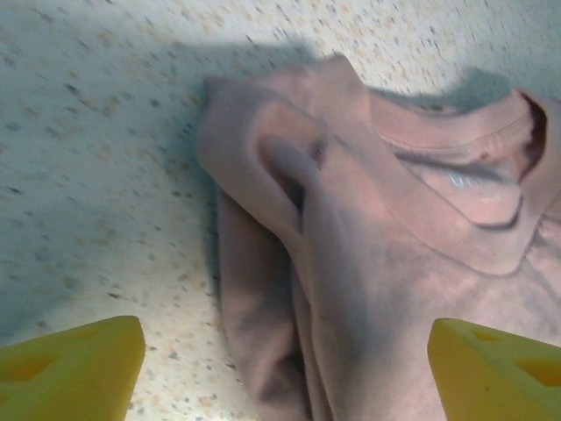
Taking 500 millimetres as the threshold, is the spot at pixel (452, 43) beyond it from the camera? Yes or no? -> No.
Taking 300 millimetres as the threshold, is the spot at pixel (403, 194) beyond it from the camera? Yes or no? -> No.
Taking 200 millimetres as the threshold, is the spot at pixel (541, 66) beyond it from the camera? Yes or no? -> Yes.
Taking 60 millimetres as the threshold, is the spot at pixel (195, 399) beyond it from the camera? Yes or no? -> Yes.
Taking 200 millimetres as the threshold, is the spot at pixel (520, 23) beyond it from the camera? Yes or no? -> Yes.
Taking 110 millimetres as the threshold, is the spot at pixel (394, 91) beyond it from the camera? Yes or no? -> Yes.
